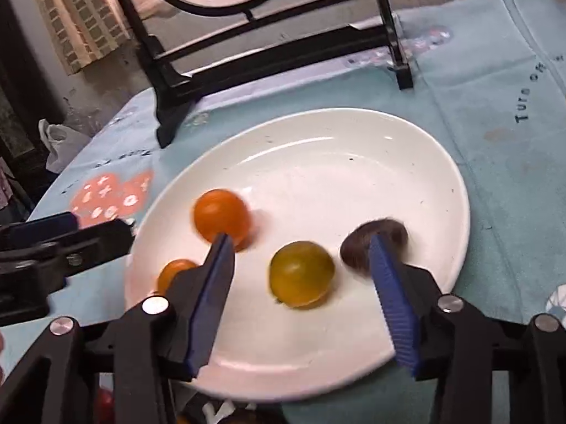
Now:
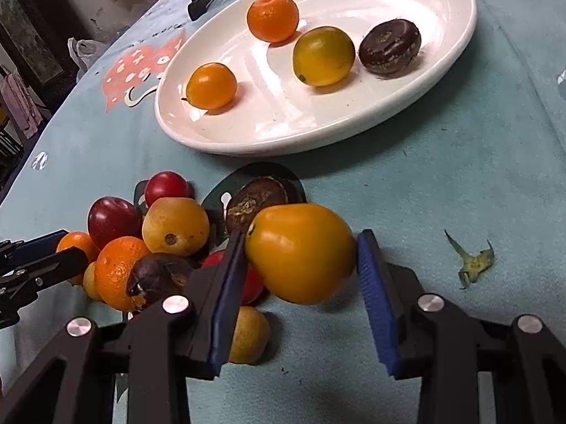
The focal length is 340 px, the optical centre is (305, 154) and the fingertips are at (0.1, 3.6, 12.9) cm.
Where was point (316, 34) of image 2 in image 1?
[291, 254]
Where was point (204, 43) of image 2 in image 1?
[170, 209]
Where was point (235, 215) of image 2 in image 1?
out of view
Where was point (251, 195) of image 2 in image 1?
out of view
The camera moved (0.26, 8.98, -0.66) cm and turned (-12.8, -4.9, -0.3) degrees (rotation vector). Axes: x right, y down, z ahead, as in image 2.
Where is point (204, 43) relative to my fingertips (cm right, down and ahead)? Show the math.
Match in image 1: (170, 209)
Lens distortion: too large to triangulate
Depth by eye: about 31.0 cm
Right of the camera: about -9.9 cm
Down from the camera: about -10.8 cm
From the fingertips = (right, down, depth) - fingertips = (-9.9, -10.8, 31.0) - (0.1, 3.6, 12.9) = (-10.0, -14.4, 18.1) cm
Is that point where the fingertips would close? no
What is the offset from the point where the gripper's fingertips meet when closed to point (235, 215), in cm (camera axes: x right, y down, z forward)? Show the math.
Match in image 1: out of view, so can't triangulate
Depth by eye: about 16.4 cm
Right of the camera = (x - centre x) * depth / focal length = (235 - 305) * 16.4 / 340 = -3.4 cm
Down from the camera = (y - centre y) * depth / focal length = (215 - 154) * 16.4 / 340 = 2.9 cm
From the fingertips = (right, down, depth) - fingertips = (-3.4, 2.9, 16.4) - (0.1, 3.6, 12.9) = (-3.5, -0.7, 3.5) cm
Is that point where the fingertips would close? no
